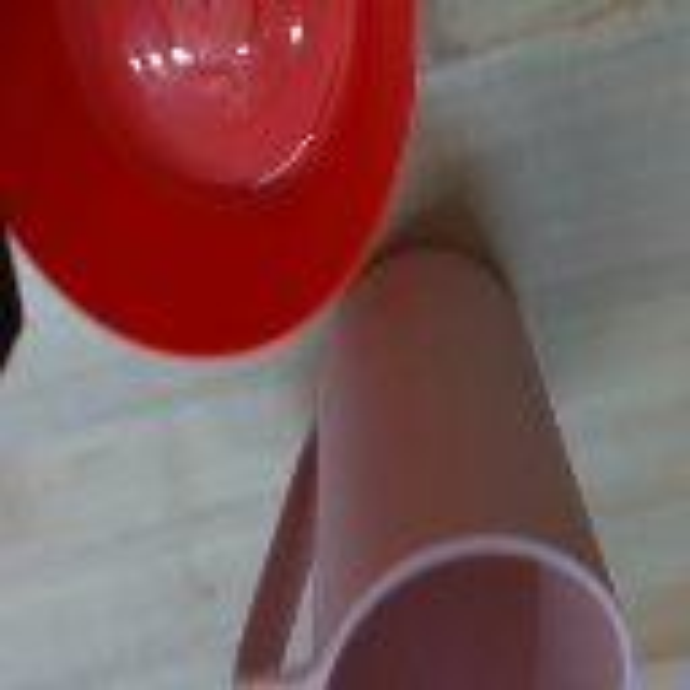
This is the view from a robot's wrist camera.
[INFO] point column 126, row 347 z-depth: 23 cm
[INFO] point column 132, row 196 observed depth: 20 cm
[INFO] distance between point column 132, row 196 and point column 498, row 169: 11 cm
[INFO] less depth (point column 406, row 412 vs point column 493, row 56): Point column 406, row 412
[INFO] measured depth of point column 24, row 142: 18 cm
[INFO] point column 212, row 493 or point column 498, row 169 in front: Point column 498, row 169
